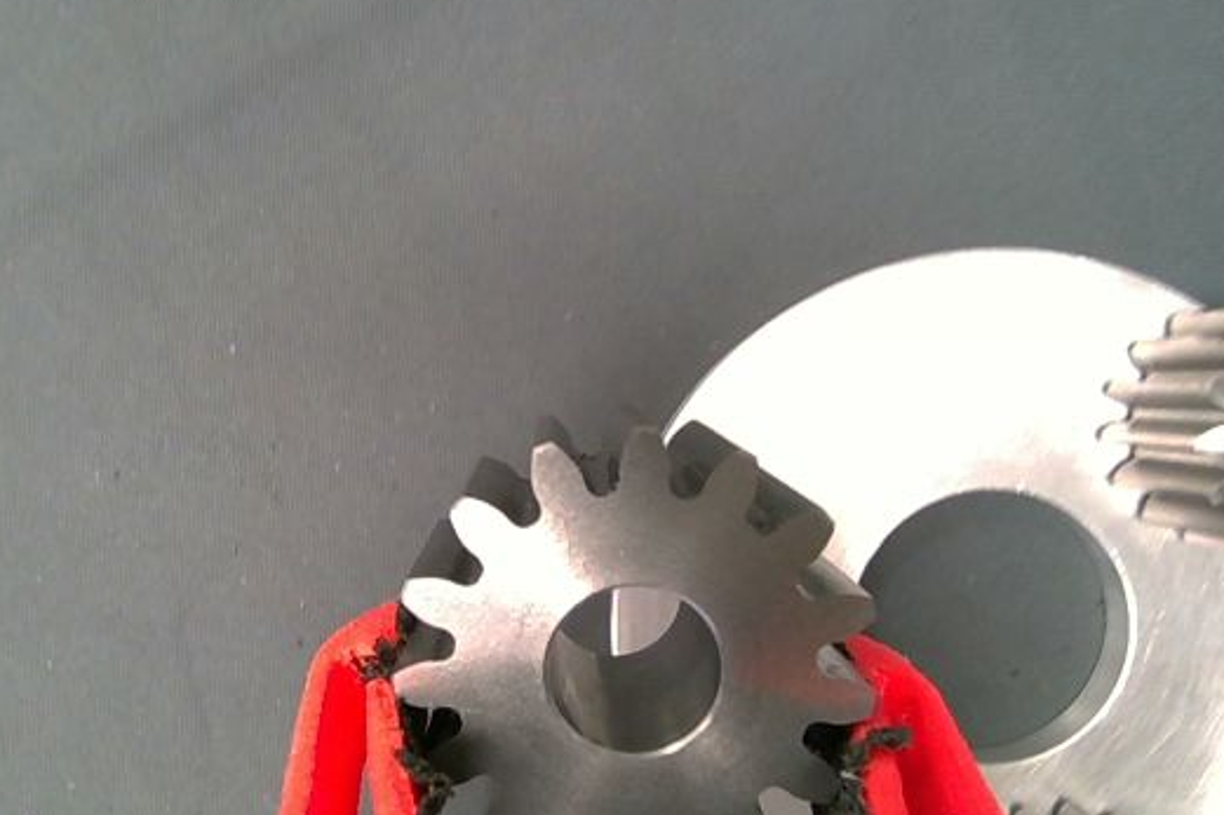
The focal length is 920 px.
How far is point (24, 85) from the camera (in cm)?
17.2
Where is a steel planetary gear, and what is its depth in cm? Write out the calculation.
Location: (651, 745)
Endpoints: (416, 661), (839, 654)
Size in the image = √((839 - 416)² + (661 - 654)²) = 423 px
Real size ≈ 3.7 cm
Distance from the camera = focal length · real size / size in the image = 920 · 3.7 / 423 = 8.0 cm
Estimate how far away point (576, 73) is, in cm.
16.9
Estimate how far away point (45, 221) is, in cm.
17.3
